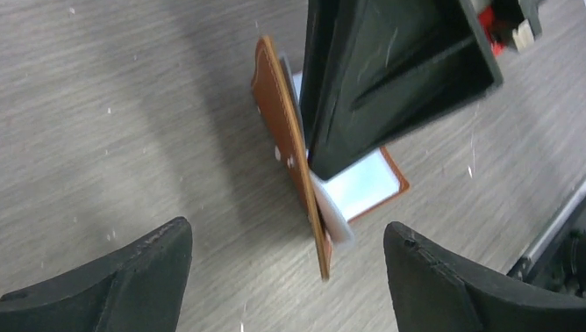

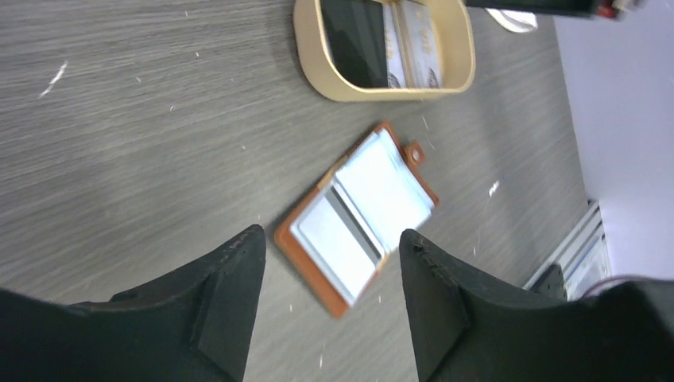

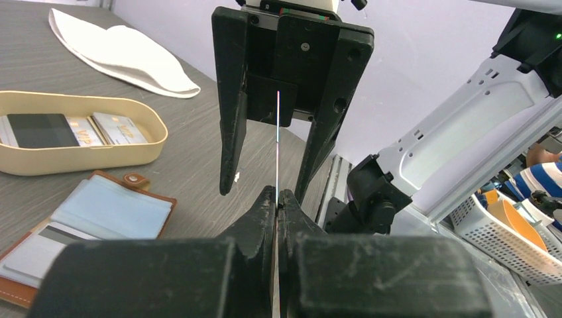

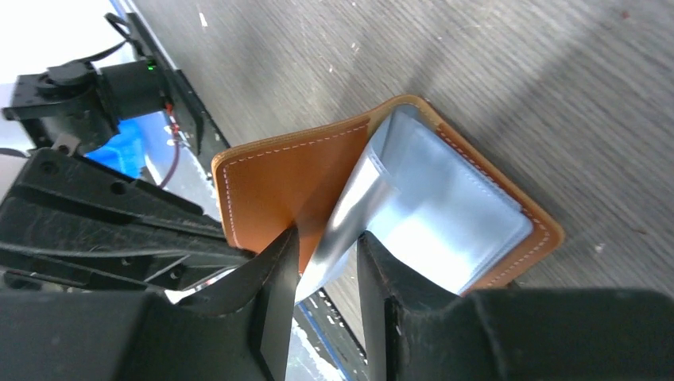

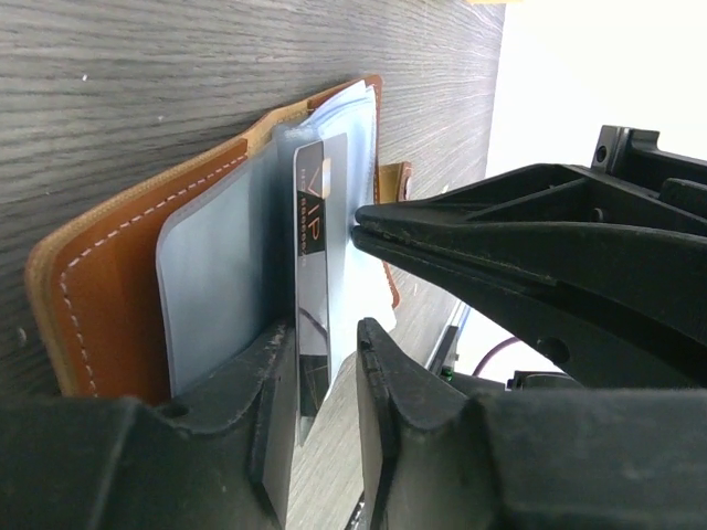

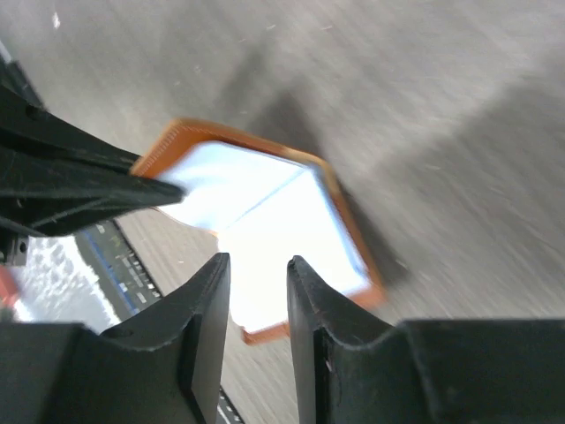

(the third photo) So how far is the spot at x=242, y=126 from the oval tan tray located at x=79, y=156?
Approx. 21.9 cm.
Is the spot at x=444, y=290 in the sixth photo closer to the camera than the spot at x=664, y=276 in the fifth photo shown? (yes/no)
No.
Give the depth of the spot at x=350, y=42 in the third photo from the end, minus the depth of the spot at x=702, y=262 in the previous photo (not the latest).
5.0 cm.
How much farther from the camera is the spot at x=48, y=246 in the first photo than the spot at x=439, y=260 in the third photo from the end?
2.7 cm.
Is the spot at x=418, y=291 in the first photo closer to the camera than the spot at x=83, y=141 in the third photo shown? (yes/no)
Yes.
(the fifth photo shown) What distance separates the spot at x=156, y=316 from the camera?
Approx. 9.2 cm.
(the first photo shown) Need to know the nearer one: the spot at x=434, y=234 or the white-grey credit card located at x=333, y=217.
The white-grey credit card located at x=333, y=217.
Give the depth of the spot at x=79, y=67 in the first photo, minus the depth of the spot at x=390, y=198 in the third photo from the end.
7.2 cm.
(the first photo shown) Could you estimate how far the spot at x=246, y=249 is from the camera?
Approx. 21.5 cm.
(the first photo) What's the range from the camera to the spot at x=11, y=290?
Approx. 15.9 cm.
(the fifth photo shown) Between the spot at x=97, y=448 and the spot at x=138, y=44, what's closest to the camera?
The spot at x=97, y=448.
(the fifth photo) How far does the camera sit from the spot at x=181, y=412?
Approx. 7.3 cm.
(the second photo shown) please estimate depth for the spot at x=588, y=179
Approx. 63.3 cm.
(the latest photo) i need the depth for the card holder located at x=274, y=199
Approx. 22.4 cm.
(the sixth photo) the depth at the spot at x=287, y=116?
Approx. 20.6 cm.
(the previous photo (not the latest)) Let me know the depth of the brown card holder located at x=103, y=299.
Approx. 7.9 cm.
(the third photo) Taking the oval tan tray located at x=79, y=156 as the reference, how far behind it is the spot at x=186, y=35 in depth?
Approx. 40.4 cm.
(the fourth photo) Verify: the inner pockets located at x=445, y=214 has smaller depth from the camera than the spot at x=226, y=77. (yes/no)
Yes.
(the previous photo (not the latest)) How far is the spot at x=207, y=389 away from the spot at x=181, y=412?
Approx. 1.3 cm.
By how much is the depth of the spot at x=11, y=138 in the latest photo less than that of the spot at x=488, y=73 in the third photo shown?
18.0 cm.
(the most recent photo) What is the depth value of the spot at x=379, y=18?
Approx. 16.2 cm.
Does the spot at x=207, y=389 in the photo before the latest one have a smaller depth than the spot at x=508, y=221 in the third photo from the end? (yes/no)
Yes.
